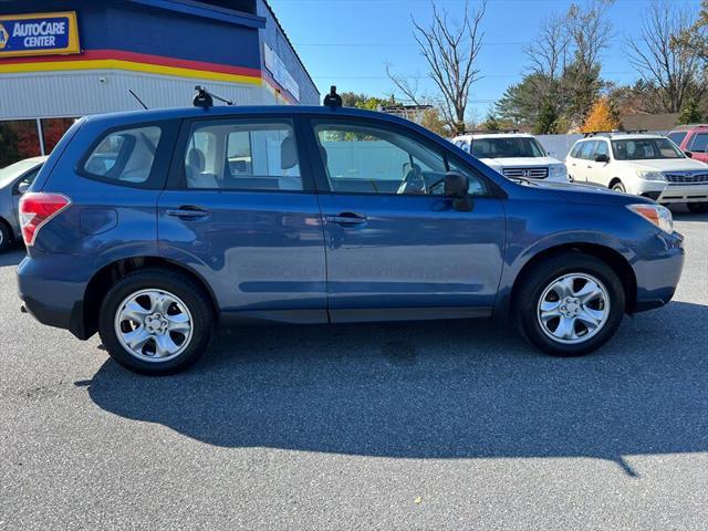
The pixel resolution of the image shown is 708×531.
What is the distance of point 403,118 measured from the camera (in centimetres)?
400

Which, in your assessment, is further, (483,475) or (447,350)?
(447,350)

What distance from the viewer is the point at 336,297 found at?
386 centimetres

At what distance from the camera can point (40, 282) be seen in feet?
12.2

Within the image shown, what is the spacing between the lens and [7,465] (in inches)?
114

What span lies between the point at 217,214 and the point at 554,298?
243 centimetres

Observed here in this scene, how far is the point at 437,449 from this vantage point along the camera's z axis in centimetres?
295

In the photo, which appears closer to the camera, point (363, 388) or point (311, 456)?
point (311, 456)

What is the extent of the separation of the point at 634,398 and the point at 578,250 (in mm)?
1144

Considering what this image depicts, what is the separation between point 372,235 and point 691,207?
1098cm

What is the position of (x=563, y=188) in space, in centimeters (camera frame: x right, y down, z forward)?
(156, -57, 416)

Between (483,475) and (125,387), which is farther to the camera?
(125,387)

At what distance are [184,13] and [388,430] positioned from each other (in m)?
14.7

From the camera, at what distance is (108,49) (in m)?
14.1

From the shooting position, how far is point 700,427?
308 cm

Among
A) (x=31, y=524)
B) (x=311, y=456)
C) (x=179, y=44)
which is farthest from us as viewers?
(x=179, y=44)

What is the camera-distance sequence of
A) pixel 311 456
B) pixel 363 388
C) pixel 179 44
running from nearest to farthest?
pixel 311 456, pixel 363 388, pixel 179 44

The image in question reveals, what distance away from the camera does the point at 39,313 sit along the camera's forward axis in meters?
3.77

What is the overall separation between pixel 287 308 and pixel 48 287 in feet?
5.20

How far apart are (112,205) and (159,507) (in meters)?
1.99

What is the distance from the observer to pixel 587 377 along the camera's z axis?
3.73 meters

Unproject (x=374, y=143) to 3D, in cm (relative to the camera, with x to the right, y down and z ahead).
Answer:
(15, -90, 409)

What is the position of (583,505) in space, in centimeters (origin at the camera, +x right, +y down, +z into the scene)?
(103, 107, 249)
